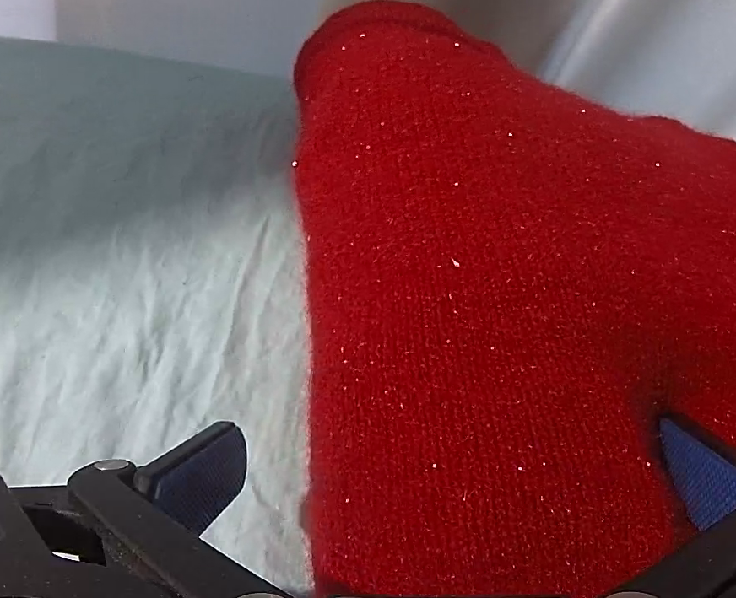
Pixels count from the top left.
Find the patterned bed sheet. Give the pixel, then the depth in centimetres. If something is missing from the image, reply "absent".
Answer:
absent
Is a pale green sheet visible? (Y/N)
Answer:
Y.
